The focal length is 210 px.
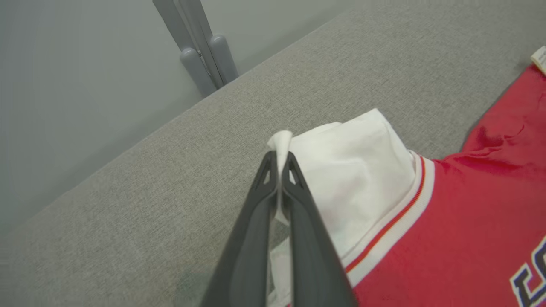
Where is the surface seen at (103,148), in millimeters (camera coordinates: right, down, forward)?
(-404, 4, 489)

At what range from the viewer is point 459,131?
0.584 feet

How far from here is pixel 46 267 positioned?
0.158 metres

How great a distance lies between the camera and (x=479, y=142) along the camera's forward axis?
6.40 inches

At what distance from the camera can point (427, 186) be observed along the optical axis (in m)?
0.146

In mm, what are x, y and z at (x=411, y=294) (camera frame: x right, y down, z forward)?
(86, 91, 124)

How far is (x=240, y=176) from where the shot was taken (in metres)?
0.177

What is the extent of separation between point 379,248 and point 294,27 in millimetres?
615

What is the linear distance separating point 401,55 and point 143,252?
310 mm

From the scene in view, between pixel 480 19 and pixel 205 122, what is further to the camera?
pixel 480 19

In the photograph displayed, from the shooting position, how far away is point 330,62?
0.238 m

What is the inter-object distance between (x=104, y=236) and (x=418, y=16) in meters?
0.418

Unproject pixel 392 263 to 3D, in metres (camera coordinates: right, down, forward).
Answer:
(0.077, 0.074, 0.131)

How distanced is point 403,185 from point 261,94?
15.5 cm

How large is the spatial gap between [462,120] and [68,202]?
0.371 m

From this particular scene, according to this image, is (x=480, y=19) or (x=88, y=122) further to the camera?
(x=88, y=122)

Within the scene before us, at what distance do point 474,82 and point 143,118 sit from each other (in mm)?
600

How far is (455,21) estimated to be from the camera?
9.88 inches

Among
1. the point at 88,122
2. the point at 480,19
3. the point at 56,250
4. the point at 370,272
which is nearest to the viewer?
the point at 370,272

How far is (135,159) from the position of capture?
204mm

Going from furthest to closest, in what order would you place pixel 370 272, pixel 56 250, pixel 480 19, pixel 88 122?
1. pixel 88 122
2. pixel 480 19
3. pixel 56 250
4. pixel 370 272

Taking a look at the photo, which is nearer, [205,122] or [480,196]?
[480,196]

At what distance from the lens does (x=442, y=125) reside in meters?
0.182
